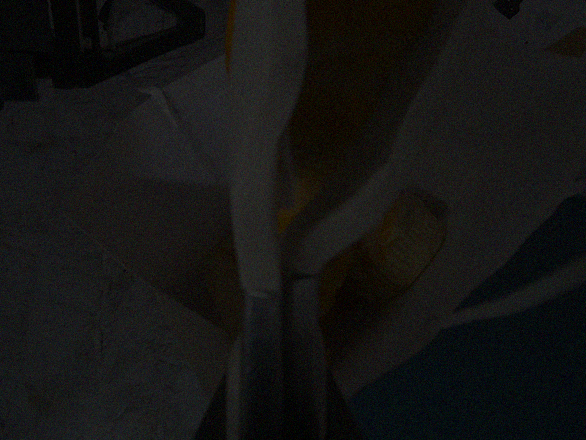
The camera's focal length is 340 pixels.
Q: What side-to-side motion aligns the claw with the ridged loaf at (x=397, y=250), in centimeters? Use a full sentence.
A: To be in line with the ridged loaf at (x=397, y=250), the fingertips should slide 7.5cm right.
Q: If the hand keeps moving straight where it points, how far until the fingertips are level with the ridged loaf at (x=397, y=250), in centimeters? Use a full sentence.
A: Counting only the direction the gripper points, the ridged loaf at (x=397, y=250) is ahead of the jaw tips by 10.7cm.
